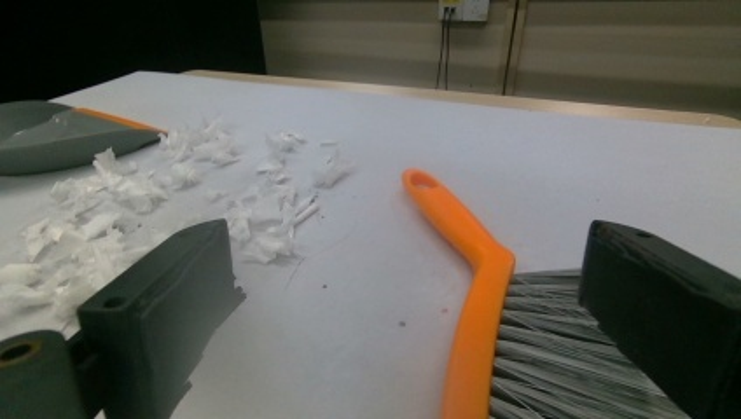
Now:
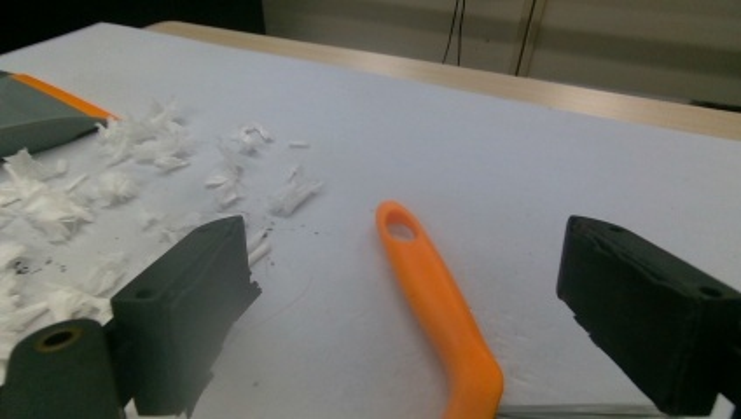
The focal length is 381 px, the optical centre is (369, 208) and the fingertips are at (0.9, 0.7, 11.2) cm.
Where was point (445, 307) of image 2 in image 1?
[466, 227]
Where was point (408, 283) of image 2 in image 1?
[433, 214]
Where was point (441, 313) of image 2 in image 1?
[463, 231]
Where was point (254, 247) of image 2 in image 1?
[304, 207]
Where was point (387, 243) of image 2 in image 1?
[413, 192]
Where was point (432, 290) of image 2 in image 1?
[454, 218]
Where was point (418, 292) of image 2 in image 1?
[442, 219]
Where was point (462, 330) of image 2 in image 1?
[481, 239]
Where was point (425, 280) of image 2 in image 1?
[448, 213]
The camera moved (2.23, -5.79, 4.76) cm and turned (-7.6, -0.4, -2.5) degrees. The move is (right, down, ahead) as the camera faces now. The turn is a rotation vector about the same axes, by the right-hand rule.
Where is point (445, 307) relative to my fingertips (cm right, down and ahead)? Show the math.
In image 1: (466, 227)
Lens distortion: small
Corrected for the turn = (466, 227) rotated by (7.6, 0.4, 2.5) degrees = (469, 181)
Parallax in y = 181 - 307 = -126 px
Pixels from centre = 181 - 208 = -27 px
Depth = (focal length × move down - pixels from centre × move ahead) / parallax = (381 × (-5.79) - (-27) × 4.76) / (-126) = (-2205.99 - (-128.52)) / (-126) = -2077.47 / (-126) = 16.5 cm
Right of the camera = (x - centre x) × depth / focal length = (445 - 369) × 16.5 / 381 = 3.3 cm
Down from the camera = (y - centre y) × depth / focal length = (307 - 208) × 16.5 / 381 = 4.3 cm
From the fingertips = (right, down, depth) - fingertips = (3.3, 4.3, 16.5) - (0.9, 0.7, 11.2) = (2.4, 3.6, 5.3) cm
If I closed now, would that point be between the fingertips? no
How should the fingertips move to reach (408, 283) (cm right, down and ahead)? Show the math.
In image 1: (433, 214)
Lens distortion: small
Corrected for the turn = (433, 214) rotated by (7.6, 0.4, 2.5) degrees = (437, 166)
Parallax in y = 166 - 283 = -117 px
Pixels from centre = 166 - 208 = -42 px
Depth = (focal length × move down - pixels from centre × move ahead) / parallax = (381 × (-5.79) - (-42) × 4.76) / (-117) = (-2205.99 - (-199.92)) / (-117) = -2006.07 / (-117) = 17.1 cm
Right of the camera = (x - centre x) × depth / focal length = (408 - 369) × 17.1 / 381 = 1.8 cm
Down from the camera = (y - centre y) × depth / focal length = (283 - 208) × 17.1 / 381 = 3.4 cm
From the fingertips = (right, down, depth) - fingertips = (1.8, 3.4, 17.1) - (0.9, 0.7, 11.2) = (0.9, 2.7, 5.9) cm
If I closed now, would that point be between the fingertips? no
